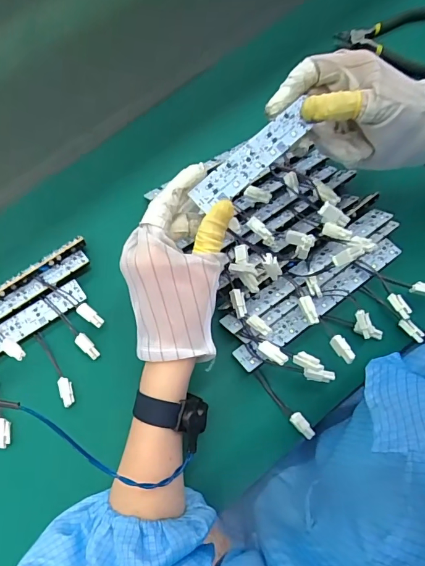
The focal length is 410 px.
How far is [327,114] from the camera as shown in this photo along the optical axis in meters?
0.337

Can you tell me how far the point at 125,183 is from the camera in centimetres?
44.3

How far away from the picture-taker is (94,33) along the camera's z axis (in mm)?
541

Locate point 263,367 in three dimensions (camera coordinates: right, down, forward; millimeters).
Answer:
(46, 81, 375)

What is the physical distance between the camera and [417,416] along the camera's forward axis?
21.0 cm

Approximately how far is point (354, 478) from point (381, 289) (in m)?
0.201

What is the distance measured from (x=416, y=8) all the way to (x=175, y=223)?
0.437 meters

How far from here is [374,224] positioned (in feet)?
1.379

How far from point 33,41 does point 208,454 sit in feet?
1.769

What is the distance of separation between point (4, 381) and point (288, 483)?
10.90 inches

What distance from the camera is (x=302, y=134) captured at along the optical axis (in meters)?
0.340

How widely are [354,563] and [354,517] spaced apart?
0.029 metres

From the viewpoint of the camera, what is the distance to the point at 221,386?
1.216ft

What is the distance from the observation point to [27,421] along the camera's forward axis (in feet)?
1.125

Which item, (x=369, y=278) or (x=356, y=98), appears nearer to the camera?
(x=356, y=98)

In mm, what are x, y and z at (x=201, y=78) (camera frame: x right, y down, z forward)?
(-16, -218, 484)

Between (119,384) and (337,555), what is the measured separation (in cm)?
21.8

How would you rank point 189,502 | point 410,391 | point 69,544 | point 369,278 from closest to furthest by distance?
point 410,391, point 69,544, point 189,502, point 369,278

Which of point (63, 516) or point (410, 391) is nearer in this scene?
point (410, 391)

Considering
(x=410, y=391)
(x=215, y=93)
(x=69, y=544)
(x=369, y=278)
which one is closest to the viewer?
(x=410, y=391)

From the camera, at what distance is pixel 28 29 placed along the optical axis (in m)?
0.542

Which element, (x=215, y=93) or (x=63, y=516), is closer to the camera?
(x=63, y=516)

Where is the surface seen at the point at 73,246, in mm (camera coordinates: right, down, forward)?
(-137, -33, 397)
